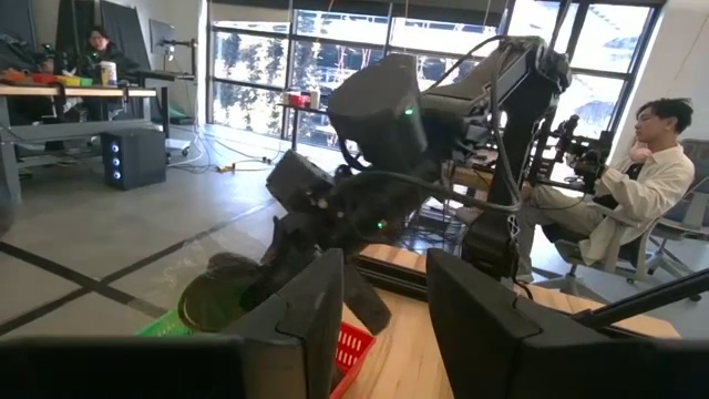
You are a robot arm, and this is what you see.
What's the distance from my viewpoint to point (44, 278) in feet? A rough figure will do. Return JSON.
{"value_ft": 6}
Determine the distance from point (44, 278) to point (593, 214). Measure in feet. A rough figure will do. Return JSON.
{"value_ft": 10}
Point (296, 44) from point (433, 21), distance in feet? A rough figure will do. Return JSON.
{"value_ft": 6}
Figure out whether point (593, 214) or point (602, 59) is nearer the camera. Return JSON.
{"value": "point (593, 214)"}
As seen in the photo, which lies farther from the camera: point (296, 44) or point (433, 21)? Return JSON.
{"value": "point (296, 44)"}
